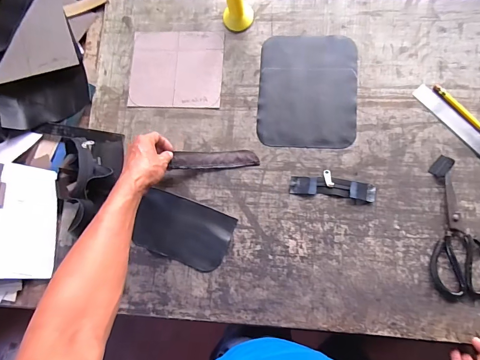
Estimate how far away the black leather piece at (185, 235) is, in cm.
59.8
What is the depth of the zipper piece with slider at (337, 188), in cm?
59.0
